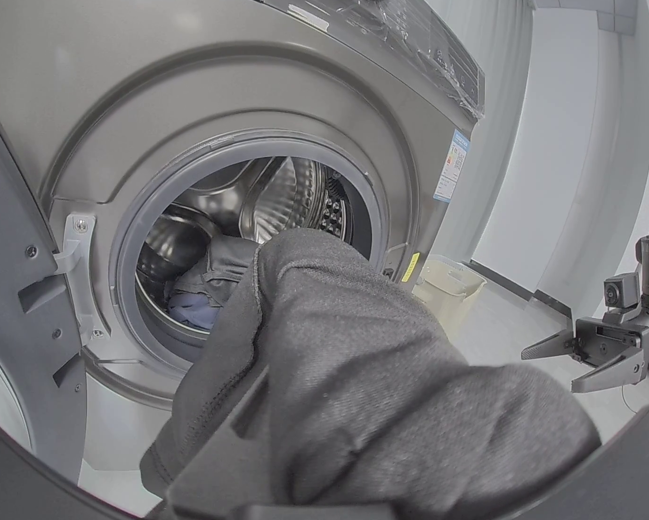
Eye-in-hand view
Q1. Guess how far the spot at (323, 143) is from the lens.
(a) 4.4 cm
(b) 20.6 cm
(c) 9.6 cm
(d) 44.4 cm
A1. (b)

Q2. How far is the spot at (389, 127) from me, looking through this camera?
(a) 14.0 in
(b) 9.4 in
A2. (b)

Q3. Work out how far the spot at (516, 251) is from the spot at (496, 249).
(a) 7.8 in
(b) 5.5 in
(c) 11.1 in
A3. (a)

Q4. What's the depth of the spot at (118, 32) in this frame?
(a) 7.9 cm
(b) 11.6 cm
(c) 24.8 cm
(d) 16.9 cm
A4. (a)

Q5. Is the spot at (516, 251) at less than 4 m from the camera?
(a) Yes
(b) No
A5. (a)

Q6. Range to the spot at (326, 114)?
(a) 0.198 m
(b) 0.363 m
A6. (a)

